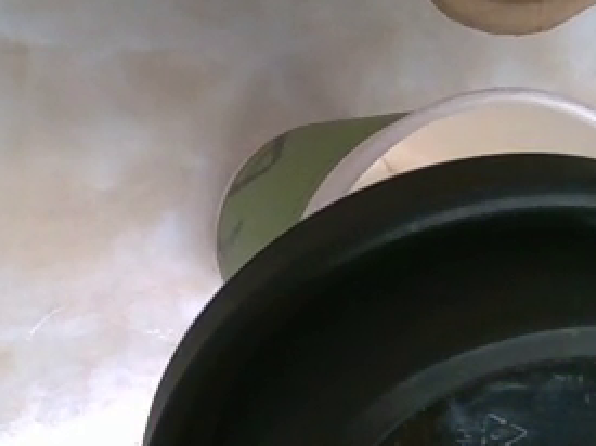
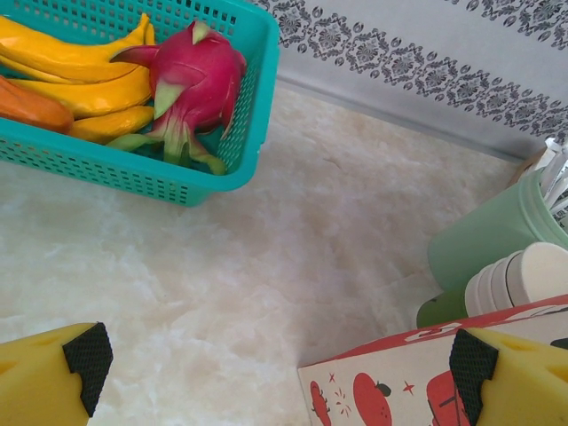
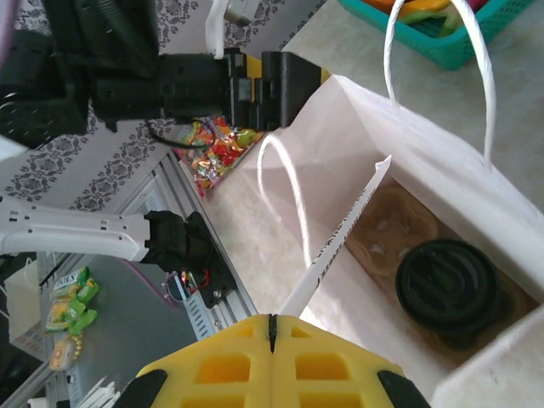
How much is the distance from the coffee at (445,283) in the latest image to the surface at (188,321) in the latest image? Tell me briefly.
approx 0.465 meters
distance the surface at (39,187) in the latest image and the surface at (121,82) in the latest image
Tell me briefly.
Around 0.596 meters.
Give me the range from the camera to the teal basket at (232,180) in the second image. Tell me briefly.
Somewhere near 0.281 meters.
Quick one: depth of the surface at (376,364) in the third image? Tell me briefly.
Looks like 0.065 meters.
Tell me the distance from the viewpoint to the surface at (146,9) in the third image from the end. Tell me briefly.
Roughly 0.240 meters.
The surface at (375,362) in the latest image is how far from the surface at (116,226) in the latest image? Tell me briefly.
Somewhere around 0.490 meters.
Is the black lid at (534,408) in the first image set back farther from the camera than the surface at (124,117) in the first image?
nope
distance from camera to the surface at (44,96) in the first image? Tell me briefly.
0.234 meters, roughly.
